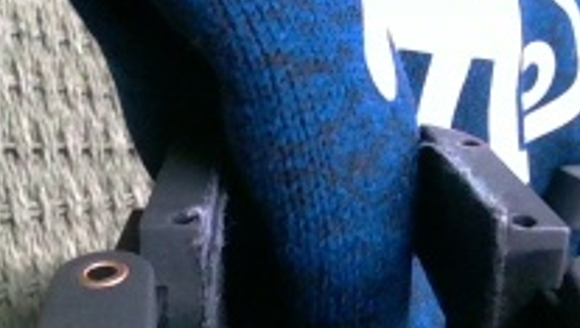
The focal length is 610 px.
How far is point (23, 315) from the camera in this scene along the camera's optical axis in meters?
0.203

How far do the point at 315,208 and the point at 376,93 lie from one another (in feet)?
0.066

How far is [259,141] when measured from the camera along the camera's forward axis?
0.084 m

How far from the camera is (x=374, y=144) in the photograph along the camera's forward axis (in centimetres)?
8.9

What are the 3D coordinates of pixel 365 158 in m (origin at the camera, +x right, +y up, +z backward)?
(0.011, 0.001, -0.088)

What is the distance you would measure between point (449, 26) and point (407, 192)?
0.076m

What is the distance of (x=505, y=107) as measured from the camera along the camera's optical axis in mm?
173

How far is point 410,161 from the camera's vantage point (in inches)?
3.76

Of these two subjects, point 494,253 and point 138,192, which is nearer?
point 494,253

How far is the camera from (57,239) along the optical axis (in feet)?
0.724

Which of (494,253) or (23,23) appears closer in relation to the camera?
(494,253)

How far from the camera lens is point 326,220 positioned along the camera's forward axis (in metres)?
0.085

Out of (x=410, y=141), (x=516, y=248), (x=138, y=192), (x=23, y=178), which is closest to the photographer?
(x=516, y=248)

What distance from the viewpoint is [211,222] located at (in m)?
0.082

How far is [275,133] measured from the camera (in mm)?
83

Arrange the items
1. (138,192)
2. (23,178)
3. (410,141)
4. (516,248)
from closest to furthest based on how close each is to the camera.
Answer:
(516,248) → (410,141) → (23,178) → (138,192)

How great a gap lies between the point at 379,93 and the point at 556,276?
0.035 m

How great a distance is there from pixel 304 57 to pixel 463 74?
8.7cm

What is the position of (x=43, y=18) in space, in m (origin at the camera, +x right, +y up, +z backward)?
(-0.103, 0.061, -0.248)

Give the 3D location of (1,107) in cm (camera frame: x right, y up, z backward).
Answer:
(-10.7, 2.1, -22.2)

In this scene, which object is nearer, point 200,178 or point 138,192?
point 200,178

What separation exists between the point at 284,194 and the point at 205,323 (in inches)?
0.79

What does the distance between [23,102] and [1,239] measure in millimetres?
55
